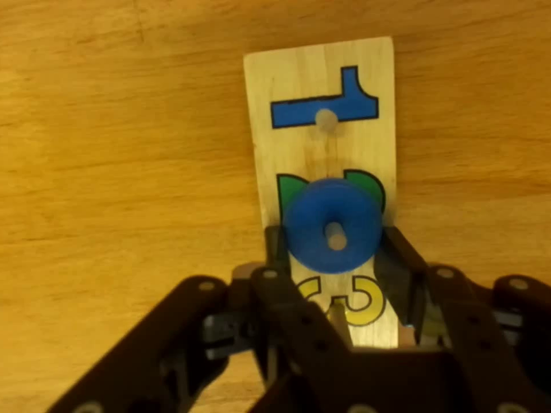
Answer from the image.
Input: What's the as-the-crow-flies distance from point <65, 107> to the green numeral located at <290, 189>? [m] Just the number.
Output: 0.097
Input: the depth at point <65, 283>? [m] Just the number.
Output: 0.192
